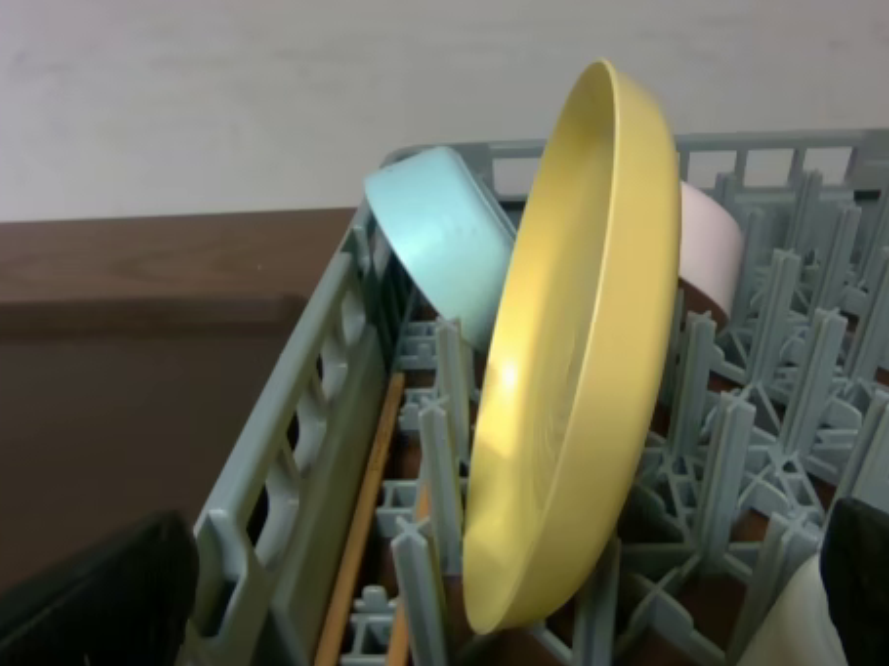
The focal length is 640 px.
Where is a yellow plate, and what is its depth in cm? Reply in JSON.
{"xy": [548, 385], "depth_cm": 27.8}
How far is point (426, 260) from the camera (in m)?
0.300
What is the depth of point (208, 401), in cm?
37.5
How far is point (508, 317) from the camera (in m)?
0.305
